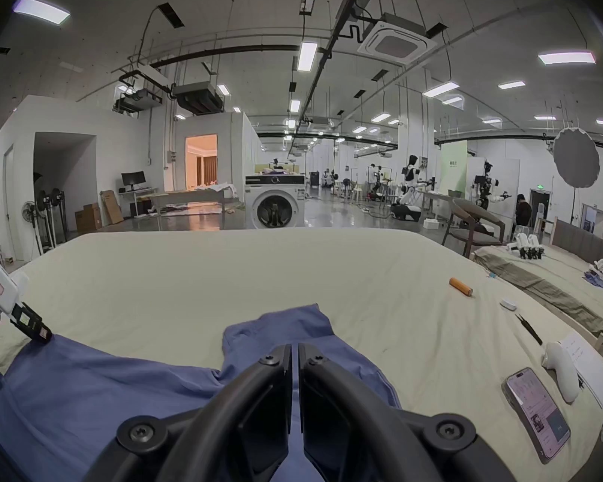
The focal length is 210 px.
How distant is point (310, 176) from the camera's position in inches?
302.62

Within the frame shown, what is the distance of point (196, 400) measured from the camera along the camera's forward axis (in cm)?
18.6

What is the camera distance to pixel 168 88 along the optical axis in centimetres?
427.4

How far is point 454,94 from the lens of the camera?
576.0 cm

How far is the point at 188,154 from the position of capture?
6.310 metres

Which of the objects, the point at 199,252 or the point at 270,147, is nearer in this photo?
the point at 199,252

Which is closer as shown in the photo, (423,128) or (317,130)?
(423,128)

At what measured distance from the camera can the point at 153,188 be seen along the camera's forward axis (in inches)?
210.13

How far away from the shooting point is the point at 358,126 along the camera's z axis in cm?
765.2

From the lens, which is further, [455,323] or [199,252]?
[199,252]

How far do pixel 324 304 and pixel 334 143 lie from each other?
8.223 m

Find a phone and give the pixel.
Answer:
[536, 413]

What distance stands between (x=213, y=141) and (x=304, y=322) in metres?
7.671

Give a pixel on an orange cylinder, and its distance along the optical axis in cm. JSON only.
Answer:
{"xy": [460, 285], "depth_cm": 44.9}

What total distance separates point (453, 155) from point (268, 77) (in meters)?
7.353

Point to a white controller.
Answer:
(562,369)

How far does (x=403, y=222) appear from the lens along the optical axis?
434.9 centimetres

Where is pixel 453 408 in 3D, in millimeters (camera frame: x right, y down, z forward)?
(191, 203, 162)

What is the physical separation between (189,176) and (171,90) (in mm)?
3026

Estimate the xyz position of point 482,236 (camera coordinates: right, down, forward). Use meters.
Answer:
(1.836, -0.079, 1.661)
